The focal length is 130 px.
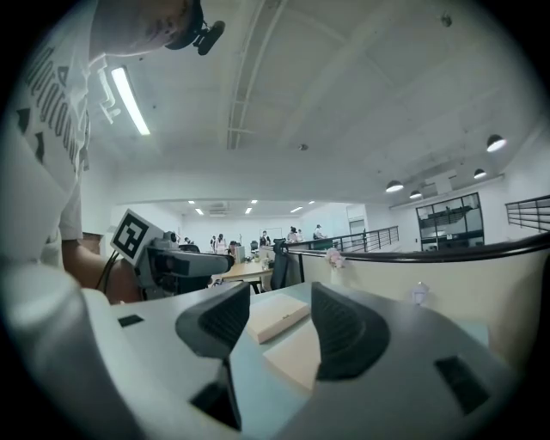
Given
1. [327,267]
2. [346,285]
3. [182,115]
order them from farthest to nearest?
[182,115] > [327,267] > [346,285]

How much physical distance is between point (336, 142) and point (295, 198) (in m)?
1.856

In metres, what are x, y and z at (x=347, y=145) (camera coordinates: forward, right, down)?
(3.031, 1.831, -1.947)

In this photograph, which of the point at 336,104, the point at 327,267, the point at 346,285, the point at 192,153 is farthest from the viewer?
the point at 192,153

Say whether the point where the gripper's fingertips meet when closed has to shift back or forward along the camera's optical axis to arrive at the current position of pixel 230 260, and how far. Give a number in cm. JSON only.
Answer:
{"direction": "forward", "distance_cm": 6.2}

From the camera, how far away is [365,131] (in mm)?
2489

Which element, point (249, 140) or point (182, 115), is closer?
point (182, 115)

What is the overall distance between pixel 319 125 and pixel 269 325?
3.312 meters

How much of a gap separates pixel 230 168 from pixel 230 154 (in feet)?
1.239

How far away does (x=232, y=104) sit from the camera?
1.666 metres

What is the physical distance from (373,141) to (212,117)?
3870mm

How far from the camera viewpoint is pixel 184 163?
2.401 meters

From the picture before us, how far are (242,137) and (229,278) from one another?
9.375 feet

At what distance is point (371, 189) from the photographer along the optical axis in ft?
14.628

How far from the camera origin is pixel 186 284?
0.143 meters

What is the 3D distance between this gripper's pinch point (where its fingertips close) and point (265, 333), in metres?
0.534

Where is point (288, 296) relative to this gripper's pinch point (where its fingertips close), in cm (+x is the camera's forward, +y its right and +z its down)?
(60.9, 5.4, 44.0)

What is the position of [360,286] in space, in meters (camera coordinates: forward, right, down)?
(0.656, 0.487, 0.427)

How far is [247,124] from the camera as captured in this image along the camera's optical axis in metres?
2.295

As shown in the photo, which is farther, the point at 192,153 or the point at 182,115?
the point at 192,153

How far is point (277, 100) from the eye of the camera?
6.078 ft

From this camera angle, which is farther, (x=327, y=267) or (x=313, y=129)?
(x=313, y=129)

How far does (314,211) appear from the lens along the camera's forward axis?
6397mm

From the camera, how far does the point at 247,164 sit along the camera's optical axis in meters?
2.909

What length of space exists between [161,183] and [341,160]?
4840mm

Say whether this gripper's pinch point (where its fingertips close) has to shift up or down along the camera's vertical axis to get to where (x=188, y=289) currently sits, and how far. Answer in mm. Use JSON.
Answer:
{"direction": "down", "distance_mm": 49}

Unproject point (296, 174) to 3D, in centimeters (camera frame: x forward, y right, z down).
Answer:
(333.3, 41.4, -112.2)
